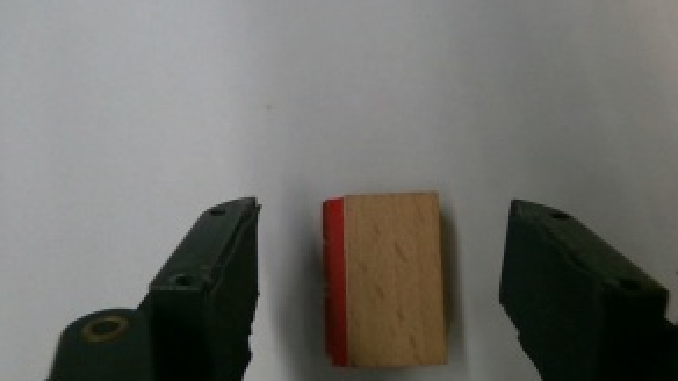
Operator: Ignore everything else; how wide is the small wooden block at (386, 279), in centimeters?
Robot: roughly 2.4 cm
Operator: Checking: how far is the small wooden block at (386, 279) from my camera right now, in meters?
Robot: roughly 0.105 m
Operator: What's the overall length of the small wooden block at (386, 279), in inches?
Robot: roughly 1.4 in
